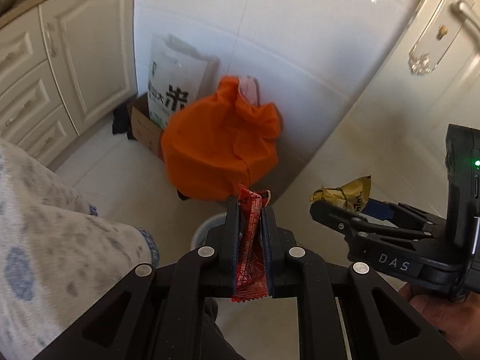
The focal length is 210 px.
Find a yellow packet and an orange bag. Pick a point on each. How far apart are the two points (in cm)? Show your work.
Yellow packet: at (351, 197), depth ~ 18.5 cm
Orange bag: at (219, 144), depth ~ 61.6 cm
Gap across the image ~ 20.5 cm
Depth gap = 61.6 - 18.5 = 43.1 cm
Straight-line distance = sqrt(gap across the image**2 + depth gap**2) = sqrt(20.5**2 + 43.1**2) = 47.7 cm
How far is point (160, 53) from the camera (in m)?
0.591
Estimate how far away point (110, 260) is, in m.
0.163
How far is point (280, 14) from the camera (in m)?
0.442
